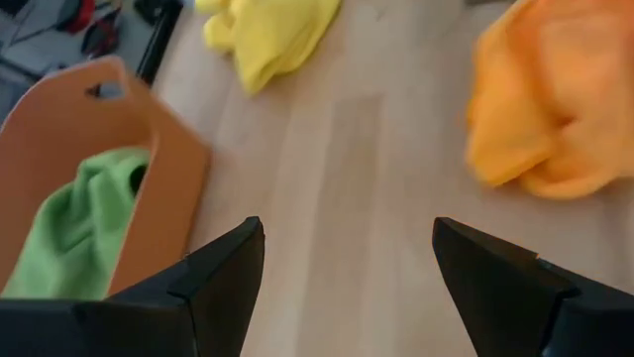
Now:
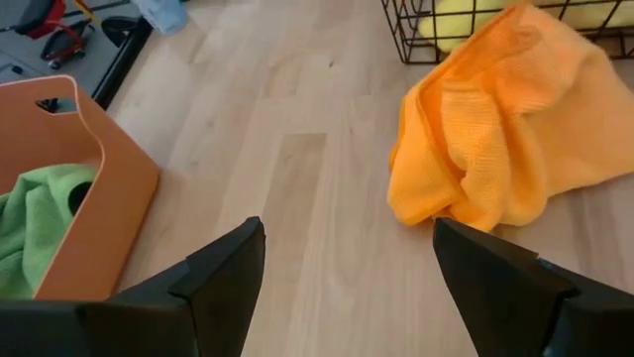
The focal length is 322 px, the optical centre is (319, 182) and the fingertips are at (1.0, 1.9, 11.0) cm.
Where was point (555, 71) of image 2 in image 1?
out of view
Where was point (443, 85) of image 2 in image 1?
[543, 14]
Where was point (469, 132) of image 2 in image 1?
[584, 68]
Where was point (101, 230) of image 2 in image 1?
[162, 212]
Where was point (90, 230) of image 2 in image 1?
[152, 212]
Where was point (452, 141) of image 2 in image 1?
[561, 81]
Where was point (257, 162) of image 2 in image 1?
[308, 132]
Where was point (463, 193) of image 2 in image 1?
[565, 145]
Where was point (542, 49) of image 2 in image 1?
out of view
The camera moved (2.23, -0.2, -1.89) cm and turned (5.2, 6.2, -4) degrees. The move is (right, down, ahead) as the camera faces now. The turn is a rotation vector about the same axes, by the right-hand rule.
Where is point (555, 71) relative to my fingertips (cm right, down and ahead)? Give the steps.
Same point in image 1: out of view, so can't triangulate
Estimated depth ≈ 16.5 cm
Right of the camera = (x − centre x) × depth ÷ focal length = (555 − 319) × 16.5 ÷ 322 = 12.1 cm
Down from the camera = (y − centre y) × depth ÷ focal length = (71 − 182) × 16.5 ÷ 322 = -5.7 cm
Offset = (right, down, depth) − fingertips = (12.1, -5.7, 16.5) − (1.0, 1.9, 11.0) = (11.1, -7.6, 5.5) cm
Between the fingers? no
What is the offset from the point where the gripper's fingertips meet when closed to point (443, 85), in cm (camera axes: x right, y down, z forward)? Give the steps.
Same point in image 1: (543, 14)
Lens distortion: small
Corrected for the turn = (543, 14) rotated by (-5.2, -6.2, 4) degrees = (496, 72)
Shift in x = 496 − 443 = 53 px
Pixels from centre = 496 − 319 = 177 px
Depth = (focal length × move right − pixels from centre × move ahead) ÷ shift = (322 × 2.23 − 177 × (-1.89)) ÷ 53 = (718.06 − (-334.53)) ÷ 53 = 1052.59 ÷ 53 = 19.9 cm
Right of the camera = (x − centre x) × depth ÷ focal length = (443 − 319) × 19.9 ÷ 322 = 7.7 cm
Down from the camera = (y − centre y) × depth ÷ focal length = (85 − 182) × 19.9 ÷ 322 = -6.0 cm
Offset = (right, down, depth) − fingertips = (7.7, -6.0, 19.9) − (1.0, 1.9, 11.0) = (6.7, -7.9, 8.9) cm
Between the fingers? no
